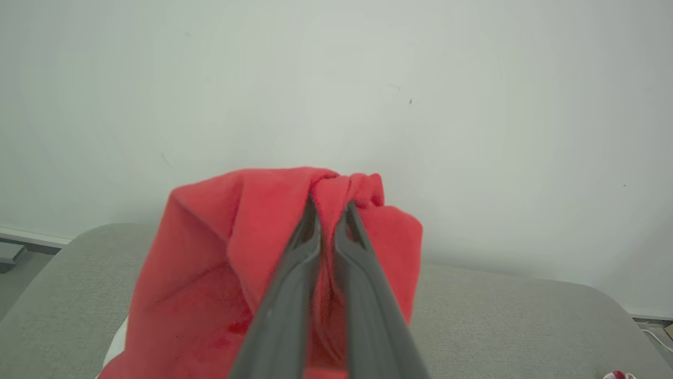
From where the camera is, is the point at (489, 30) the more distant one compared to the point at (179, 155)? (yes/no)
No.
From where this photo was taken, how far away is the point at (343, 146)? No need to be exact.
0.51 m.
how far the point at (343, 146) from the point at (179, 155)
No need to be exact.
0.30 m.
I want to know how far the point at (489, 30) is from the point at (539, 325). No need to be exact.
0.48 m.
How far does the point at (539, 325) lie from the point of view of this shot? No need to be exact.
0.50 m.
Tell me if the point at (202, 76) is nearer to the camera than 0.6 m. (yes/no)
Yes.
